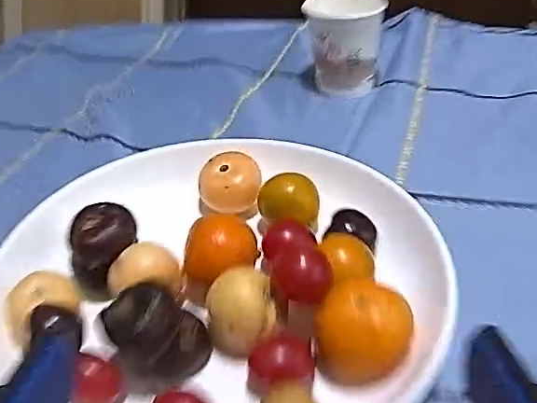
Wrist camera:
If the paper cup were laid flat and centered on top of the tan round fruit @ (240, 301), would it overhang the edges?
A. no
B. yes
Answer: B. yes
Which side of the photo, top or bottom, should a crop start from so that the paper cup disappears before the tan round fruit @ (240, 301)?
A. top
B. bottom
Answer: A. top
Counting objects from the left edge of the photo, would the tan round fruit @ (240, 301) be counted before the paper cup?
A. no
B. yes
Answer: B. yes
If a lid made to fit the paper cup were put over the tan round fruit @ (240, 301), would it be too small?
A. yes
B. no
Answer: B. no
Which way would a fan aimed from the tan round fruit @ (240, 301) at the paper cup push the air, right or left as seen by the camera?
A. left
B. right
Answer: B. right
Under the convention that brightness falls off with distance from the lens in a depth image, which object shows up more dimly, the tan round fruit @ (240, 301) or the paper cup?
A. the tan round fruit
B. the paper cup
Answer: B. the paper cup
